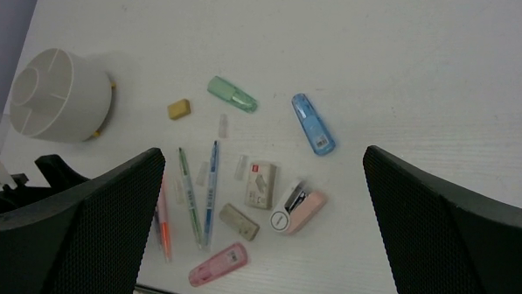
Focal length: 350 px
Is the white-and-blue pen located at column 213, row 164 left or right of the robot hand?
left
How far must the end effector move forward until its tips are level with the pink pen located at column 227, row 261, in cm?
3.9 cm
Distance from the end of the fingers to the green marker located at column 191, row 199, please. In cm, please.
35.7 cm
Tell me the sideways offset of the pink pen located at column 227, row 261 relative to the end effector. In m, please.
left by 0.046 m
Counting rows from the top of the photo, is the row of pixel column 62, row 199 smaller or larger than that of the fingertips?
larger
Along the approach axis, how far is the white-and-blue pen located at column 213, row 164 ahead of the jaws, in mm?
158 mm
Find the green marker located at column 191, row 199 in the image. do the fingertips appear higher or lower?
higher
